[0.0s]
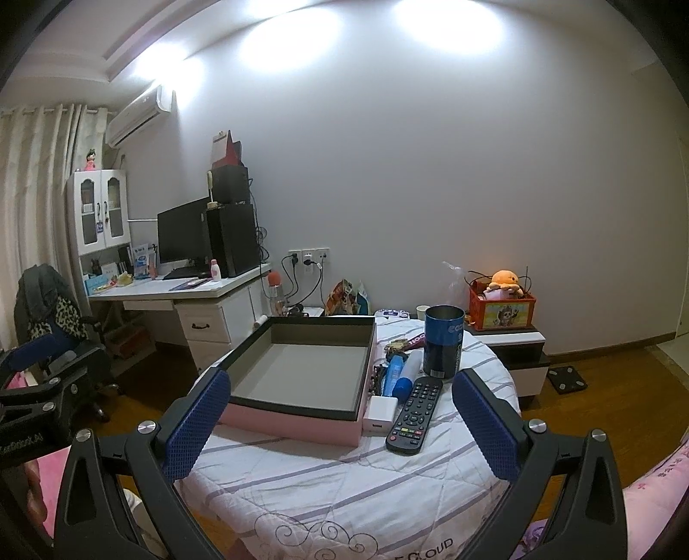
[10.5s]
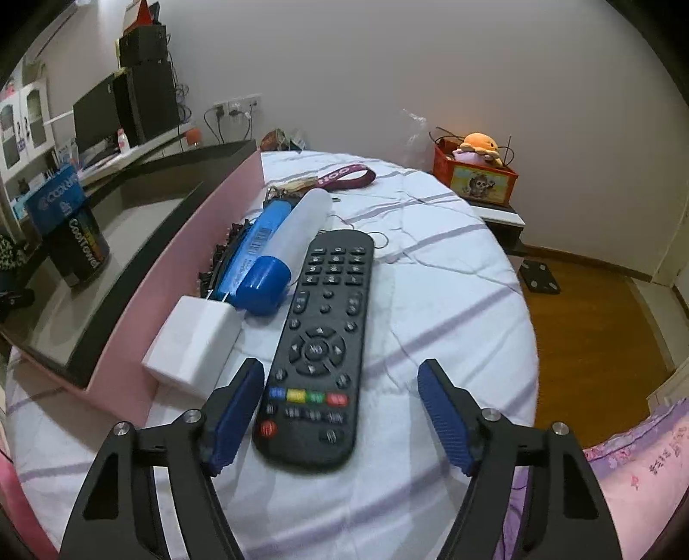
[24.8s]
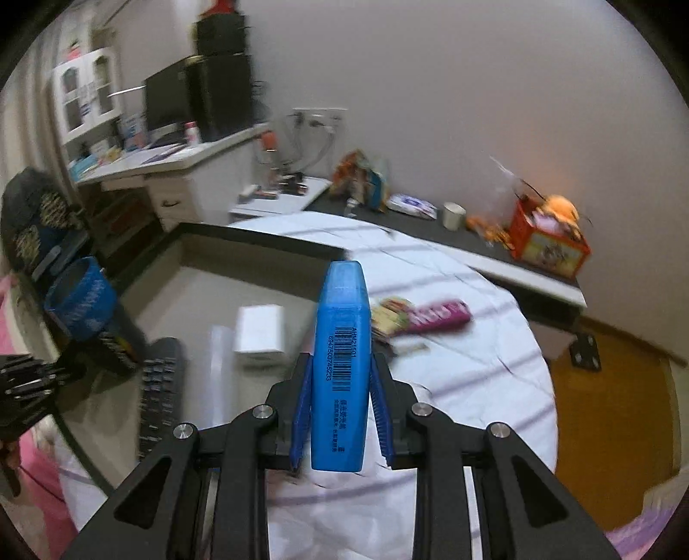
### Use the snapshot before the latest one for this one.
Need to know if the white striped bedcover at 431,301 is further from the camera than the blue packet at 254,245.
No.

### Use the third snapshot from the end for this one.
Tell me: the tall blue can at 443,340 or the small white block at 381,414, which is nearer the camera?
The small white block.

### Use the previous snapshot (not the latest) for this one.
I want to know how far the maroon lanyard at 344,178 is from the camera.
11.1 inches.

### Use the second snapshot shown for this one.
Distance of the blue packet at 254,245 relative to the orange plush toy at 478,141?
41.3 inches.

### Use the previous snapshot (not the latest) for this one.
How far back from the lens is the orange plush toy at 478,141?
32.2 inches.

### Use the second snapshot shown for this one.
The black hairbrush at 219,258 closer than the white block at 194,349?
No.

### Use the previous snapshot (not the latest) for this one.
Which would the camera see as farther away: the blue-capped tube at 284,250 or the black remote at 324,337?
The blue-capped tube.

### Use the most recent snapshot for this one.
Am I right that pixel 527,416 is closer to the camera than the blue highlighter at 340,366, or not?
No.

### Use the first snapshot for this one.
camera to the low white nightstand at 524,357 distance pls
40.6 inches.

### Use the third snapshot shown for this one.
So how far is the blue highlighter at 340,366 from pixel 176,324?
9.0 inches.

